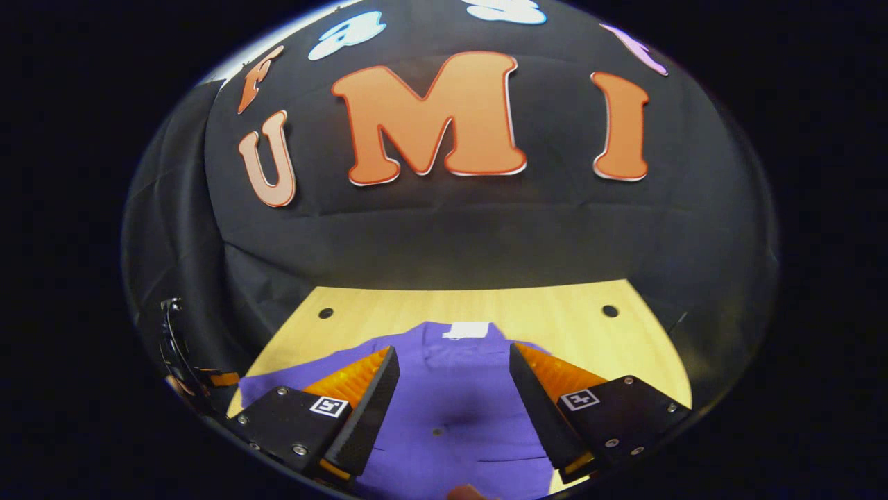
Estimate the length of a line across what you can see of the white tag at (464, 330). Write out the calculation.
True size ≈ 9.1 cm
Opposite edges: (449, 330), (487, 330)
Size in pixels = 487 − 449 = 38 px
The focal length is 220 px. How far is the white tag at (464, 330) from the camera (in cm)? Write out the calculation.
Depth = focal length × true size / size in pixels = 220 × 9.1 / 38 = 52.7 cm
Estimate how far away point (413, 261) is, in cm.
60.6
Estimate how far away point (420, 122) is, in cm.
34.4
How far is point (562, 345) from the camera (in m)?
0.43
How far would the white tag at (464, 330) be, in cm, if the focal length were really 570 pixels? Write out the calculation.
Depth = focal length × true size / size in pixels = 570 × 9.1 / 38 = 136.5 cm
